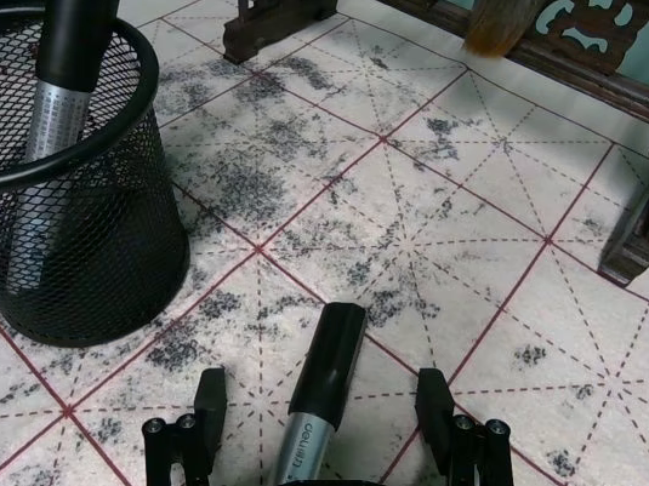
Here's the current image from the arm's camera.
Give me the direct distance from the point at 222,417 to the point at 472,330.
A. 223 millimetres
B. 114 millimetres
B

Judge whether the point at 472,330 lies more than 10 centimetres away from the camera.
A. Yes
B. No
A

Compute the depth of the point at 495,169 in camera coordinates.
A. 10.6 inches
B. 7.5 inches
A

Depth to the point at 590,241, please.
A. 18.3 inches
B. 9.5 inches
B

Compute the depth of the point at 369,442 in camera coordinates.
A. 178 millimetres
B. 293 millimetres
A

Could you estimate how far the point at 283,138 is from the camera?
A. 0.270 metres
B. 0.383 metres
A

